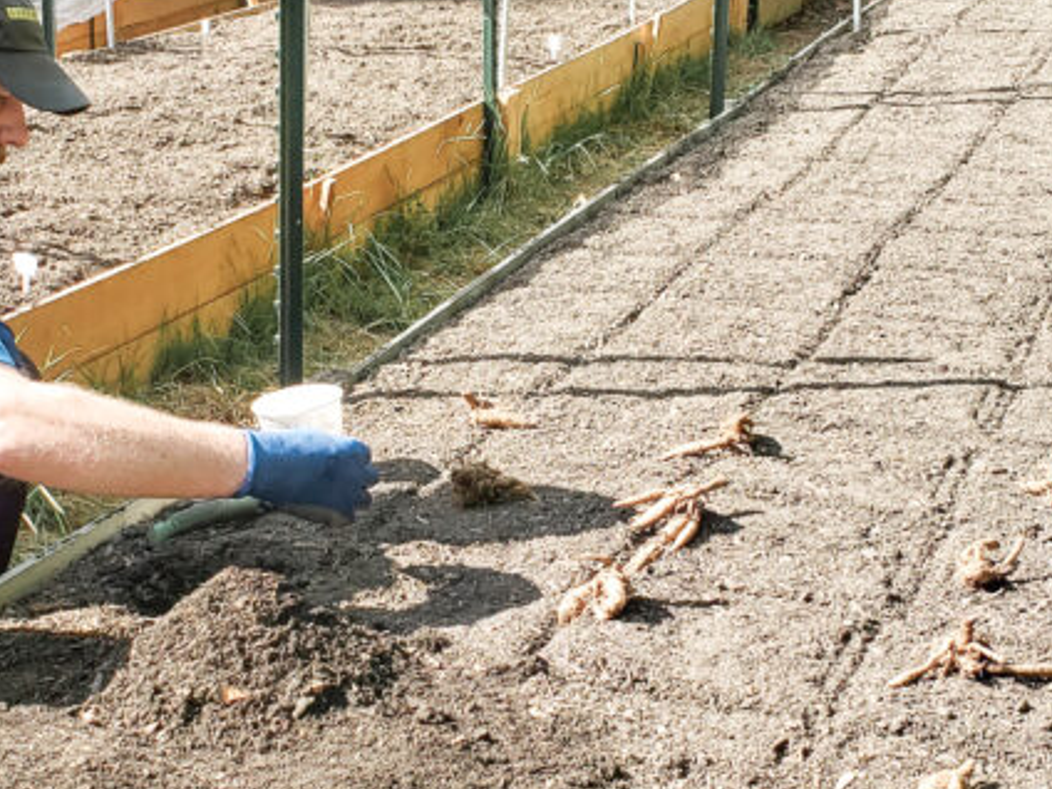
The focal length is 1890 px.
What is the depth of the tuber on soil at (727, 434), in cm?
381.4
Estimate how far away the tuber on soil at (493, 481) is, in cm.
352.9
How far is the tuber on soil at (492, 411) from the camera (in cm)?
398.2
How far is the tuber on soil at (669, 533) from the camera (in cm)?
341.0
